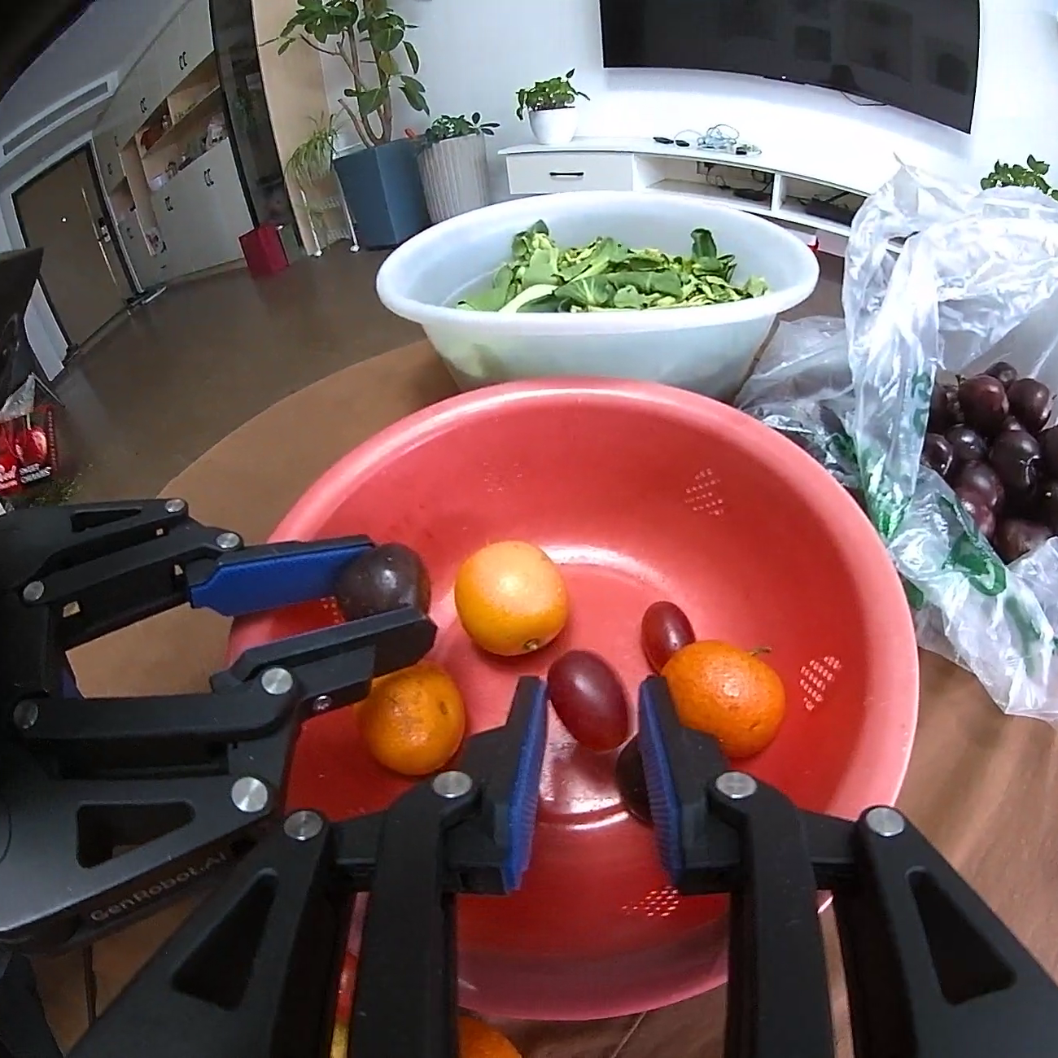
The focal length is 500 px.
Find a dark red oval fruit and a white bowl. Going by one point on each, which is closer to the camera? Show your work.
Dark red oval fruit: pixel (586, 692), depth ≈ 12.2 cm
White bowl: pixel (703, 351), depth ≈ 19.1 cm
Compare the depths: 12.2 < 19.1
Answer: dark red oval fruit
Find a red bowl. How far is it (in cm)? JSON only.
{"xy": [653, 494], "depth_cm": 18.8}
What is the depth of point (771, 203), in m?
1.332
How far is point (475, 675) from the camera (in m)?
0.173
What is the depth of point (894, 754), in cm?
9.6
